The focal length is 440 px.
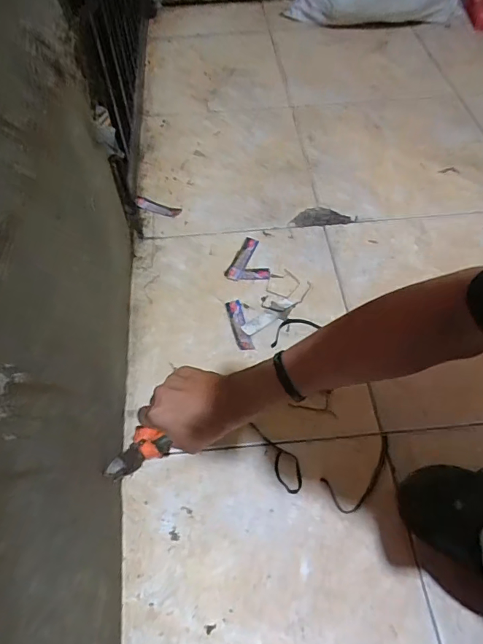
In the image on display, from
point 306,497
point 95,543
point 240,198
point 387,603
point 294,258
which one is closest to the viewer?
point 95,543

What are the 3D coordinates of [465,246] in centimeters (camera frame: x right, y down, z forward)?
(38.9, -13.1, 76.5)

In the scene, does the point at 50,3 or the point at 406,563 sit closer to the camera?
the point at 50,3

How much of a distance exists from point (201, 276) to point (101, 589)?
1.552 ft

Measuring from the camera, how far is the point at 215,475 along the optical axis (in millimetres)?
566

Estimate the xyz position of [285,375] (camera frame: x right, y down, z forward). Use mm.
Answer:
(46, 56, 454)

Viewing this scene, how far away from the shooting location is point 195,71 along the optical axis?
1106 millimetres

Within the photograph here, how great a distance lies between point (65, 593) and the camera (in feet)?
1.16

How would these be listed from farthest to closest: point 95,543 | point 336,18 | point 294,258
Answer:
1. point 336,18
2. point 294,258
3. point 95,543

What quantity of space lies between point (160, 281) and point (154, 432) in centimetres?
30.5

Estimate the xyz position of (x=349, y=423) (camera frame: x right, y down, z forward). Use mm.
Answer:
(147, 138, 596)

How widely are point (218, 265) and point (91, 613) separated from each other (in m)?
0.52

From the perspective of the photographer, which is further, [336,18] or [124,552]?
[336,18]

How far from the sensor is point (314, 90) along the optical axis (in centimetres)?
105.7

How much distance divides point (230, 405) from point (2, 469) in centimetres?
25.3

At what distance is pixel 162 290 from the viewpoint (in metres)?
0.73

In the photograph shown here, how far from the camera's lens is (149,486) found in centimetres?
55.6

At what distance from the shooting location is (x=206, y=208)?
83.7 centimetres

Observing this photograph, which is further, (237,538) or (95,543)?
(237,538)

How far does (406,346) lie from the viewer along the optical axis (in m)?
0.41

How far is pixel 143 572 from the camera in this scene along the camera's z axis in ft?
1.65

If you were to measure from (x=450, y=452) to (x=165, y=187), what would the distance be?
68.7 cm

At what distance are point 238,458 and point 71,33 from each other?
0.54 meters
